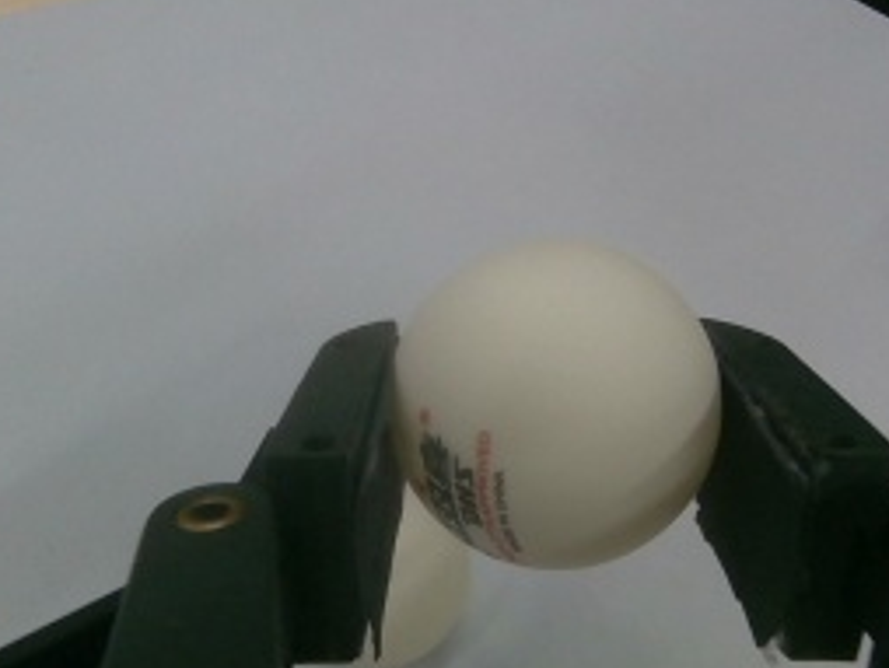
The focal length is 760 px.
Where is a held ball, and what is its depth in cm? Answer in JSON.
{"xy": [558, 400], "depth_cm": 6.5}
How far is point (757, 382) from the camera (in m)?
0.080
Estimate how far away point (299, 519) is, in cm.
7.2
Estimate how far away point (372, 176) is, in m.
0.267
